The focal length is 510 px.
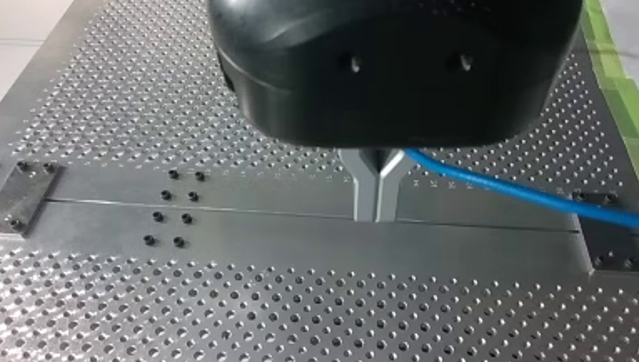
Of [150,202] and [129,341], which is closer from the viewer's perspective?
[129,341]

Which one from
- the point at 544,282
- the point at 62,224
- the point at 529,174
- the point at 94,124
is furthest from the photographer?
the point at 94,124

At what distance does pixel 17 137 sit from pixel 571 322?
64.5 cm

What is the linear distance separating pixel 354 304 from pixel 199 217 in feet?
0.629

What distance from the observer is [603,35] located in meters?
0.757

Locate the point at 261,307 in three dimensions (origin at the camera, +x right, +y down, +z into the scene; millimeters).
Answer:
(-55, 119, 477)

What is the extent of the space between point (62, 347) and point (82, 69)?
40.8cm

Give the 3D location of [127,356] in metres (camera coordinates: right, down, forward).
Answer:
(-0.168, 0.154, 0.449)

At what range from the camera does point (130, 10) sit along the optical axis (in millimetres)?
807

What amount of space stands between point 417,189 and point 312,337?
20.9 cm

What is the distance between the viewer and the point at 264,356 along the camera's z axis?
0.446m

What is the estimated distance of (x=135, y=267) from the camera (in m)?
0.507

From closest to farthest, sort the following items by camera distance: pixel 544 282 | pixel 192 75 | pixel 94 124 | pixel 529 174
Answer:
pixel 544 282 < pixel 529 174 < pixel 94 124 < pixel 192 75

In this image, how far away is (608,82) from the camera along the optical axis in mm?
684

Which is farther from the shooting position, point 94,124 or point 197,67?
point 197,67

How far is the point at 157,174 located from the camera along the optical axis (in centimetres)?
58.7

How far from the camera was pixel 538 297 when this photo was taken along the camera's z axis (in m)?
0.478

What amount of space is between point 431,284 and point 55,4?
2.498ft

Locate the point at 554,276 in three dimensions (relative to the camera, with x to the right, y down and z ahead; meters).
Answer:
(0.232, 0.094, 0.493)

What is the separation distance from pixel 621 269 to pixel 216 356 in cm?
39.7

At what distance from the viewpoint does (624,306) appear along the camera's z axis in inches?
18.49

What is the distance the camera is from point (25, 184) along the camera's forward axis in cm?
57.2

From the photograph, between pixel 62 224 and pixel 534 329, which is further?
pixel 62 224
